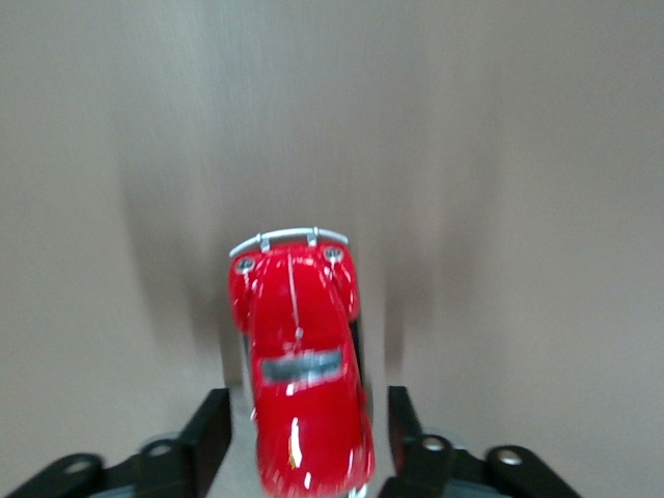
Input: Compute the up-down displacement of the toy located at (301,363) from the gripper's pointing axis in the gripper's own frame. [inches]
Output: A correction of 1.2 inches up.
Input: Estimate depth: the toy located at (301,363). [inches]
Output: Close to 5.0 inches.
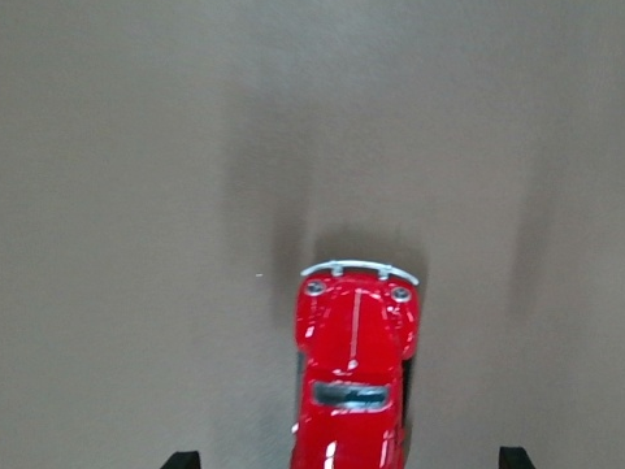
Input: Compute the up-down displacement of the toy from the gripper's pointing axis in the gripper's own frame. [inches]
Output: A correction of 0.7 inches up.
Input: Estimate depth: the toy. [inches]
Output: Close to 7.0 inches.
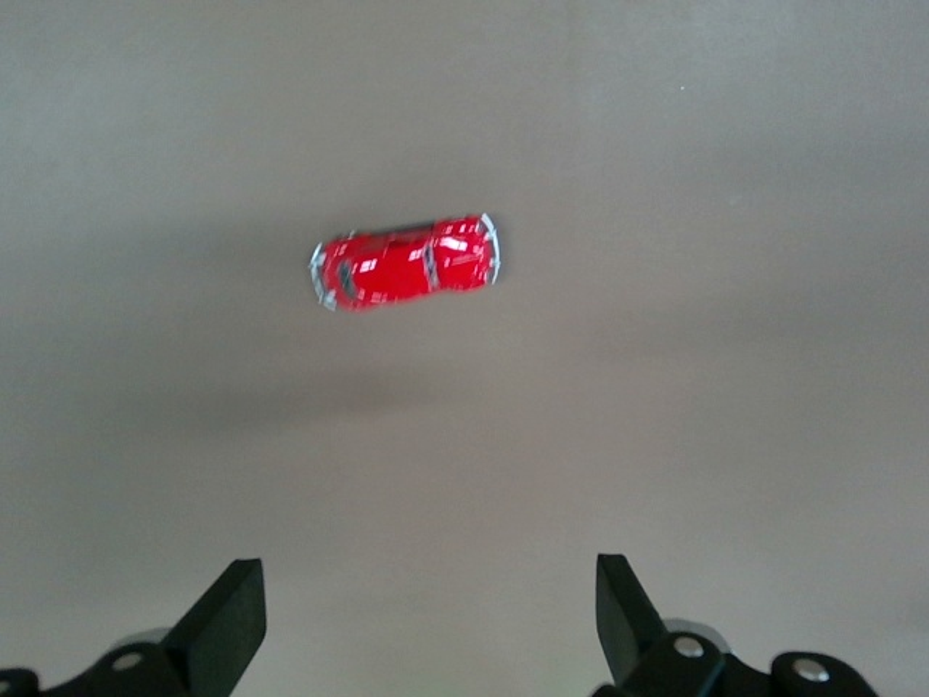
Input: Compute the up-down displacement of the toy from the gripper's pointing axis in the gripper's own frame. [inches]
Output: A correction of 4.0 inches up.
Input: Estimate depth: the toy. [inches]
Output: Close to 13.5 inches.
